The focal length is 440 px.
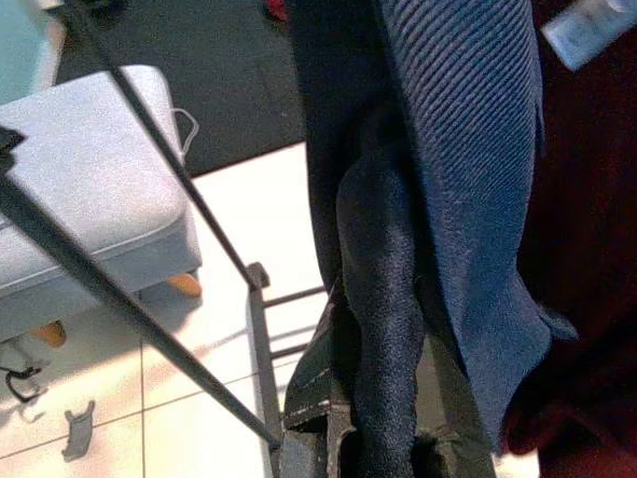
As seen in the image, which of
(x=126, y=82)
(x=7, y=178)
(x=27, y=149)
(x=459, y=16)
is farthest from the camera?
(x=27, y=149)

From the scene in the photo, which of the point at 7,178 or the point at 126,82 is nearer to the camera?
the point at 7,178

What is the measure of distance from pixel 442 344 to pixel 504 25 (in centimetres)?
4.9

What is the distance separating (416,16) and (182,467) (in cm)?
91.7

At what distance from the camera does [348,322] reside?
0.240 feet

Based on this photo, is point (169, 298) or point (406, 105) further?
point (169, 298)

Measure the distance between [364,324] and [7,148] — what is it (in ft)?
3.212

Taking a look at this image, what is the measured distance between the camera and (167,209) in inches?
28.16

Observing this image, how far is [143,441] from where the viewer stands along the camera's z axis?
33.44 inches

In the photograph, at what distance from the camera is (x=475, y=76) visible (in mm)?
65

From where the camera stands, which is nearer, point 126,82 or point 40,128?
point 126,82

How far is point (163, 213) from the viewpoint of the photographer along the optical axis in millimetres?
711

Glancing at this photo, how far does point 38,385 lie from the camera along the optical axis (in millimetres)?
947

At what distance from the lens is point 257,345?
0.848 m

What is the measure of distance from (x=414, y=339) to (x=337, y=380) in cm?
1.3

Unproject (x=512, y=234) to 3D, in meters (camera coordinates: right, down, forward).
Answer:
(0.038, -0.001, 0.085)

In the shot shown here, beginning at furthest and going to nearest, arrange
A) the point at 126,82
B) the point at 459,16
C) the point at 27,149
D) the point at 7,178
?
1. the point at 27,149
2. the point at 126,82
3. the point at 7,178
4. the point at 459,16

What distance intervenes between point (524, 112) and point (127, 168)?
76.4cm

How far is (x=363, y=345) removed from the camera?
64 mm

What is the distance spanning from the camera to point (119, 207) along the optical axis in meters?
0.696

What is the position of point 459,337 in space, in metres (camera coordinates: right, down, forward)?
(0.024, 0.017, 0.075)

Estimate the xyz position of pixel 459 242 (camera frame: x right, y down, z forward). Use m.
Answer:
(0.024, 0.001, 0.074)
